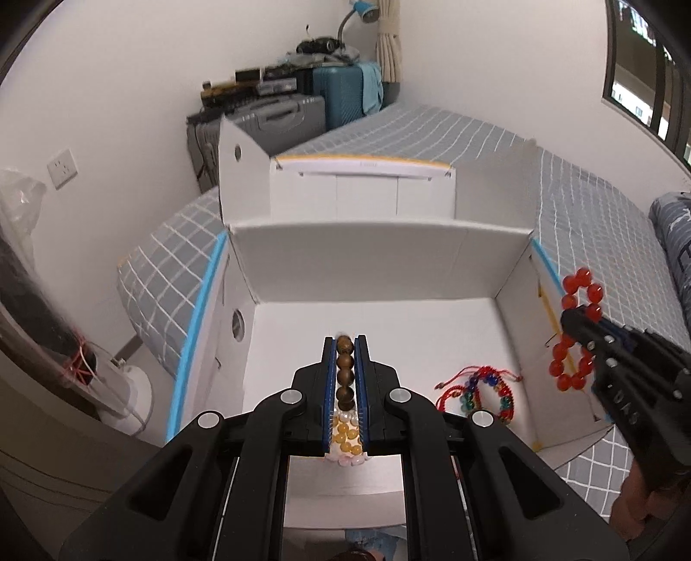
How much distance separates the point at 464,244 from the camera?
260 mm

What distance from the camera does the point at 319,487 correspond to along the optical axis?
0.631ft

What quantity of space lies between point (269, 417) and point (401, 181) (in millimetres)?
458

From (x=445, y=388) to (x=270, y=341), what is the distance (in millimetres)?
201

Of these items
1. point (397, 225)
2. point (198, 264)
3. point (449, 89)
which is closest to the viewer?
point (397, 225)

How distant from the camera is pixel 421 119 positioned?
35.92 inches

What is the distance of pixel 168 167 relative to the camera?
0.684 m

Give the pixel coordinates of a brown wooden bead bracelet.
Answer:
(344, 371)

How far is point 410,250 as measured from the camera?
26.6 cm

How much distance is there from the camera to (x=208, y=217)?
0.434 m

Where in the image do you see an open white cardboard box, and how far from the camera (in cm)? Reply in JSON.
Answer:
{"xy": [380, 255], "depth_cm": 26.9}

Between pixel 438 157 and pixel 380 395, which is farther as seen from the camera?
pixel 438 157

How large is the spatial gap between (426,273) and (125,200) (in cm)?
88.3

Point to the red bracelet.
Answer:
(579, 281)

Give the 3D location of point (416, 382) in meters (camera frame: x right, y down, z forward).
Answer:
(0.077, 0.105, 0.263)

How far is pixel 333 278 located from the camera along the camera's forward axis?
0.292 meters

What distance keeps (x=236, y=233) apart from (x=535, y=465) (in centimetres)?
26.1

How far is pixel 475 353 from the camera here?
0.929 ft

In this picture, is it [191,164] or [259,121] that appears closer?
[259,121]

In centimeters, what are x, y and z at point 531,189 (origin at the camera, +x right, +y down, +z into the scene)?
(22.5, -11.3, 24.6)
